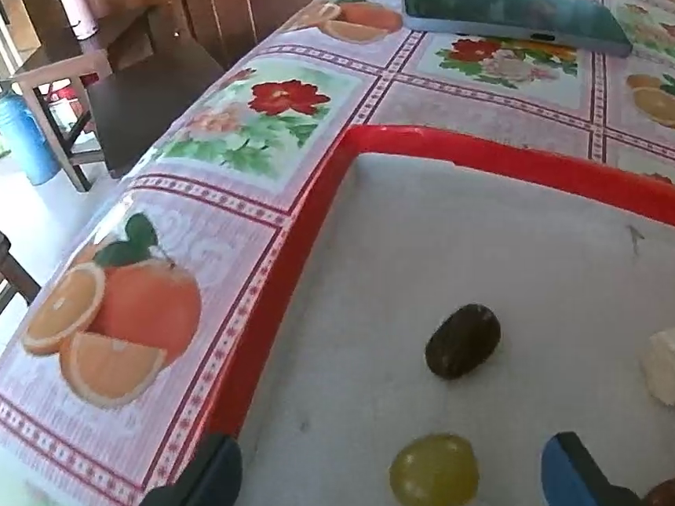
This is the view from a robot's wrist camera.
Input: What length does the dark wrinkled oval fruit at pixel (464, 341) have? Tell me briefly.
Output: Approximately 2.7 cm.
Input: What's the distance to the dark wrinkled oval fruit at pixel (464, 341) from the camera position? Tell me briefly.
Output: About 15.1 cm.
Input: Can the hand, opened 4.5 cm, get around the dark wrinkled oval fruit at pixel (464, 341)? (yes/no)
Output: yes
